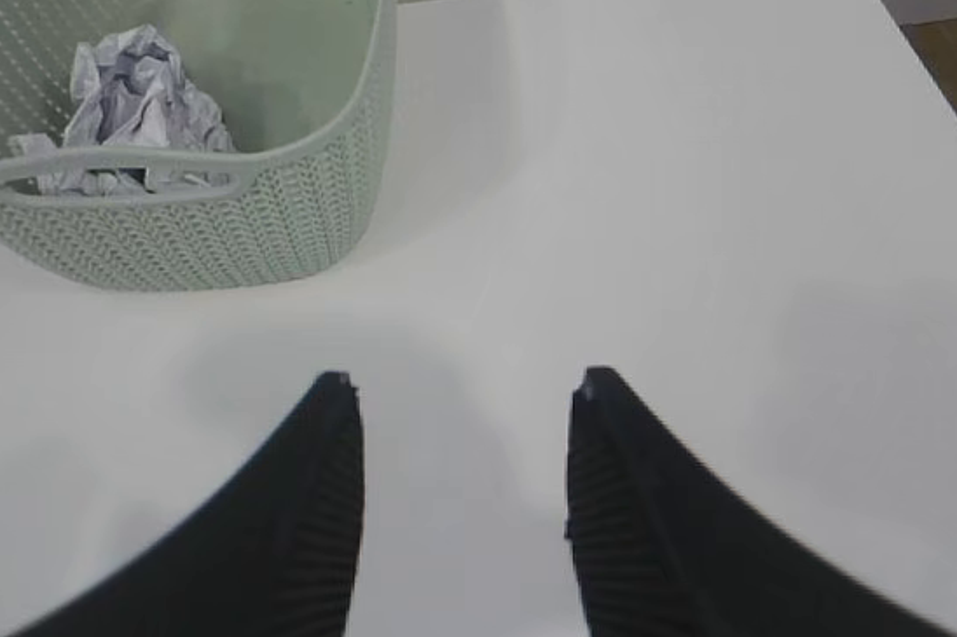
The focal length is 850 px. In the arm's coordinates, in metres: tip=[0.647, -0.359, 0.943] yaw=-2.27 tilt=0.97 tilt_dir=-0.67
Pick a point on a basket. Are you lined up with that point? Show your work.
Basket: at (255, 205)
Spot straight below the gripper: (476, 580)
Error right in the picture ≈ -0.064 m
Error up in the picture ≈ 0.100 m
Picture right, in the arm's axes = (cos(yaw), sin(yaw)) = (cos(-2.27), sin(-2.27)) = (-0.644, -0.765)
Picture up, in the arm's axes = (-sin(yaw), cos(yaw)) = (0.765, -0.644)
Move = error right × picture right + error up × picture up = -0.064 × (-0.644, -0.765) + 0.100 × (0.765, -0.644) = (0.118, -0.015) m
New position = tip + move = (0.647, -0.359) + (0.118, -0.015) = (0.765, -0.374) m
Length of the move = √(0.118² + (-0.015)²) = 0.119 m
Lined up (within 0.02 m)? 0.119 ≥ 0.02, so no
